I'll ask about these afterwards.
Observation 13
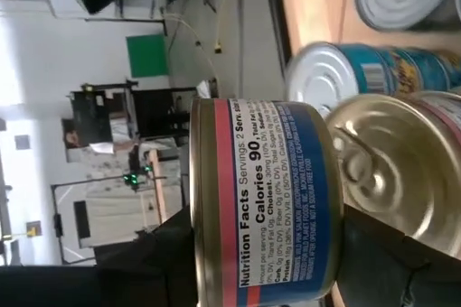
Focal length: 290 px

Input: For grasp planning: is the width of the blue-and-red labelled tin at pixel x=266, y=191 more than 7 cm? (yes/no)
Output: no
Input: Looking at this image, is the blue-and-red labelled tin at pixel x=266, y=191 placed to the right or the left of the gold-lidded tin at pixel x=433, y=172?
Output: left
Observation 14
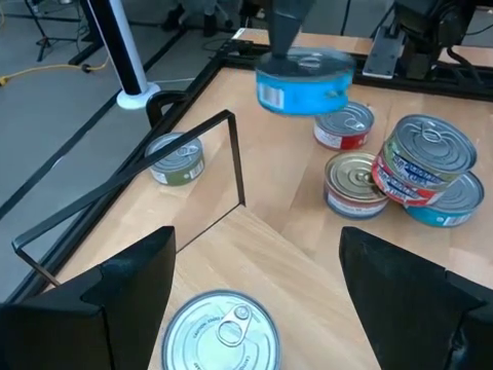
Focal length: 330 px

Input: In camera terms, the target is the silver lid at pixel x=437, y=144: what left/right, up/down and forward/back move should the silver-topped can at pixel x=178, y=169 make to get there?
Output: 29.4 cm right / 2.0 cm up / 11.7 cm back
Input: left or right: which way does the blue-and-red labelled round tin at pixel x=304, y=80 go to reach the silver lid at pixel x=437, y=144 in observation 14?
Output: right
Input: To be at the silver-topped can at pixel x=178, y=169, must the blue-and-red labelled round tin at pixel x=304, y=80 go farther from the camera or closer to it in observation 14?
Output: farther
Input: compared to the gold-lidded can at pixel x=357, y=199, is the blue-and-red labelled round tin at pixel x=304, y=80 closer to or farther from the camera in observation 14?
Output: closer
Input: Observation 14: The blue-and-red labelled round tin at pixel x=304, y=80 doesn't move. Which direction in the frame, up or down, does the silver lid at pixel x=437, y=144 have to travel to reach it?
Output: up
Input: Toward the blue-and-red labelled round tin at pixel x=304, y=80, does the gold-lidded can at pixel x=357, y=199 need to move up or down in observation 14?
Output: up
